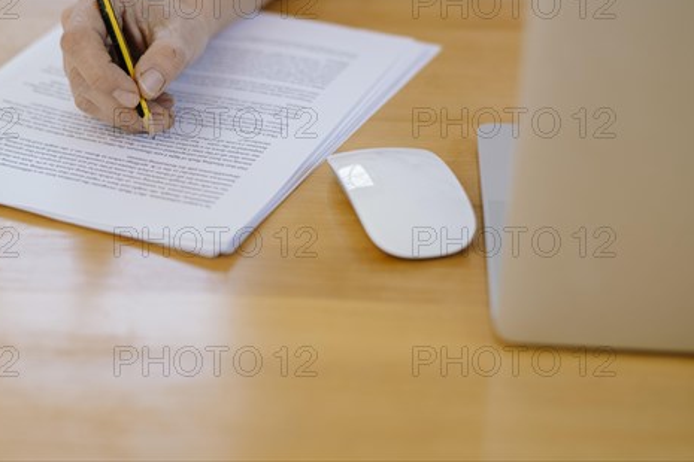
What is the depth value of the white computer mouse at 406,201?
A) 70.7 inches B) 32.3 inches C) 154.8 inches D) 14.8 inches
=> B)
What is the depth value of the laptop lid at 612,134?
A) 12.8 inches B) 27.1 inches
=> B)
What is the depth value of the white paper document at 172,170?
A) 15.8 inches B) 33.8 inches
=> B)
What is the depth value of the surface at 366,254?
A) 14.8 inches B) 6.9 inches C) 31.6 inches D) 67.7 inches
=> C)
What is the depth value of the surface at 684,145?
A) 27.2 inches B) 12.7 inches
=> A)
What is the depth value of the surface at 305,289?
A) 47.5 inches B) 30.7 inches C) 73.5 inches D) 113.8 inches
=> B)
